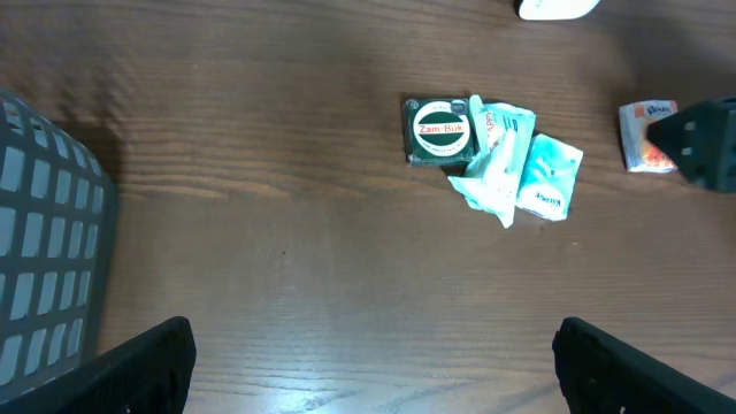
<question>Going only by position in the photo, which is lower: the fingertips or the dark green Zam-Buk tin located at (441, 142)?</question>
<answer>The fingertips.</answer>
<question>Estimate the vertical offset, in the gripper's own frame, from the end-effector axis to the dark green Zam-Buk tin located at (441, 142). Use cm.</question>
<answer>Down 2.9 cm.</answer>
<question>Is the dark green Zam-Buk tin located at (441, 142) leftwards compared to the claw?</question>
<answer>No.</answer>
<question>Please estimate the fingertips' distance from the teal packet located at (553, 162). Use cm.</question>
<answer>33.1 cm.</answer>
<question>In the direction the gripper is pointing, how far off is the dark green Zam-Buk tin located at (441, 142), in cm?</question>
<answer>28.1 cm.</answer>
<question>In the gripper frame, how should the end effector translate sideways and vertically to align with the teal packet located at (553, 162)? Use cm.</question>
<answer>Right 17.9 cm; down 4.8 cm.</answer>
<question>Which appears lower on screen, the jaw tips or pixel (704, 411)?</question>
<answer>Pixel (704, 411).</answer>
